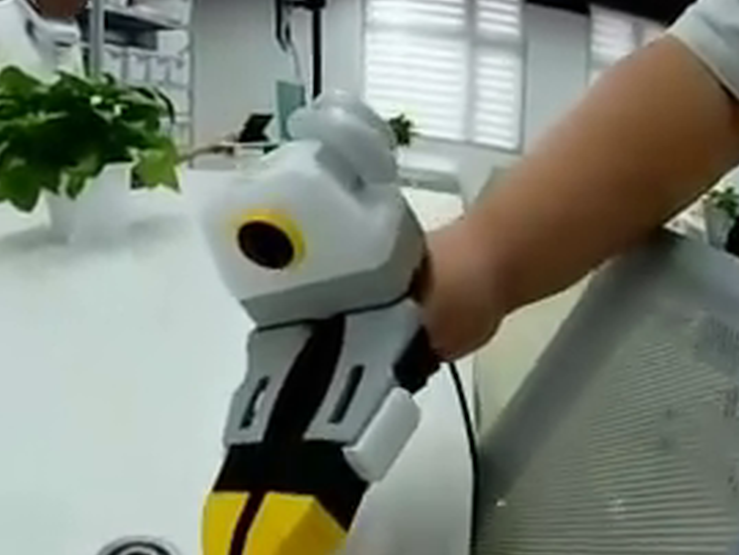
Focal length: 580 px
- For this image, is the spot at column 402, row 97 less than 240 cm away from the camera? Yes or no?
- No.
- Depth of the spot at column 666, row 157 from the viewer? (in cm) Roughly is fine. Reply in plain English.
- Looking through the camera, the spot at column 666, row 157 is about 29 cm away.
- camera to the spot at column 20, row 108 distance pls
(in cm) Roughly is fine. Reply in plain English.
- The distance from the camera to the spot at column 20, row 108 is 77 cm.
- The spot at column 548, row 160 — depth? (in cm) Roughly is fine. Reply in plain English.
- Measured from the camera, the spot at column 548, row 160 is 31 cm away.
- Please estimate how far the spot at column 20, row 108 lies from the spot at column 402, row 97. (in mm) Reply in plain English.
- The spot at column 20, row 108 and the spot at column 402, row 97 sit about 5027 mm from each other.
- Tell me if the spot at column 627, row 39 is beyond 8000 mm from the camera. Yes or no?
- No.
